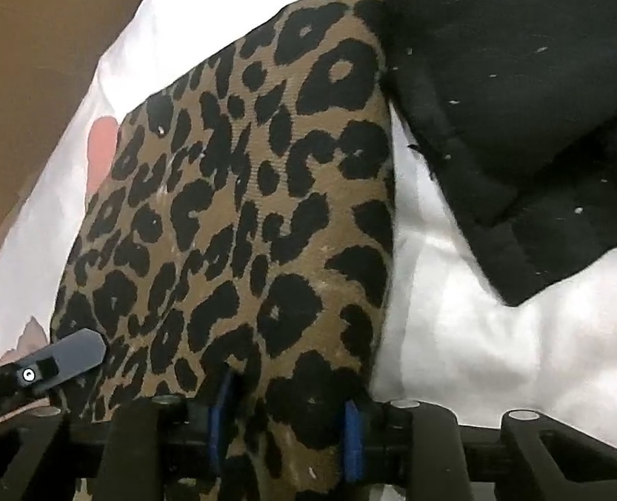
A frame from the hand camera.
<question>checking depth order, the point at x=92, y=104 or the point at x=148, y=1 nearer the camera?</question>
<answer>The point at x=148, y=1</answer>
<question>What's the additional depth of the point at x=516, y=327 compared with the point at x=549, y=15?</question>
<answer>Roughly 0.037 meters</answer>
<question>Please tell me the depth of the point at x=152, y=414 as seen from the camera.</question>
<answer>Roughly 0.089 meters</answer>
<question>Is the point at x=376, y=83 at less than 0.2 meters from the camera?</question>
<answer>Yes</answer>
<question>Work out how far the point at x=409, y=382 is from the camera's viewpoint.</question>
<answer>Roughly 0.166 meters</answer>
